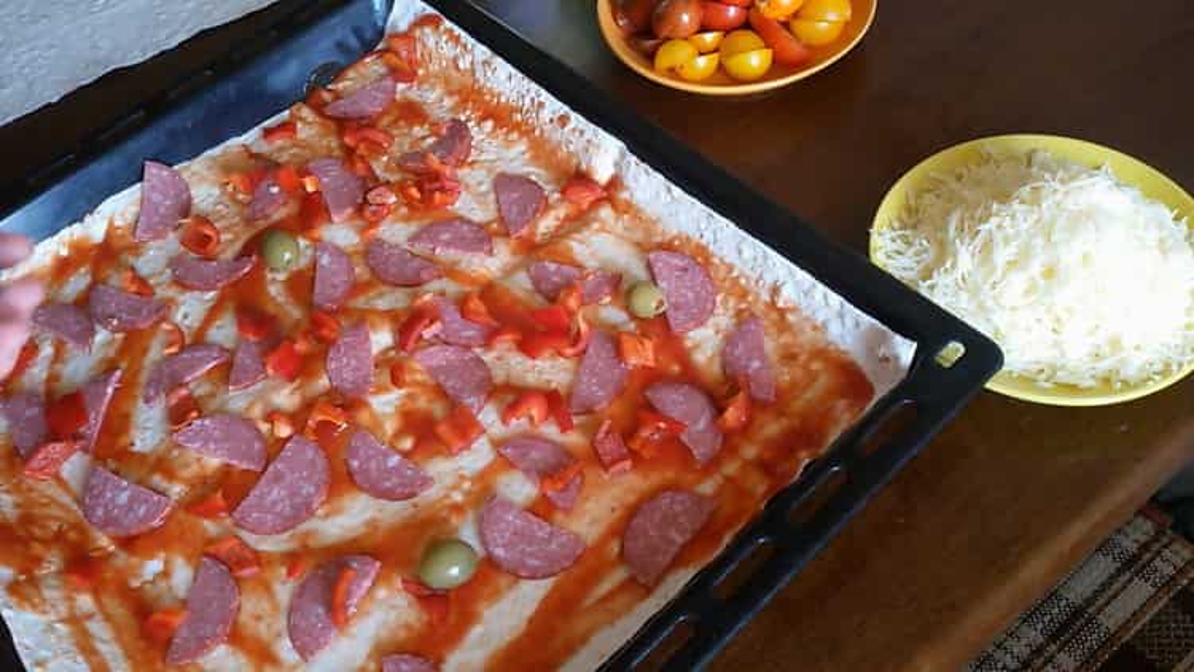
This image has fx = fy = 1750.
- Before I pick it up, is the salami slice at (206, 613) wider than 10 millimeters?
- Yes
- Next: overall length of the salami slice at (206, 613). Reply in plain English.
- Measured end to end, the salami slice at (206, 613) is approximately 47 millimeters.
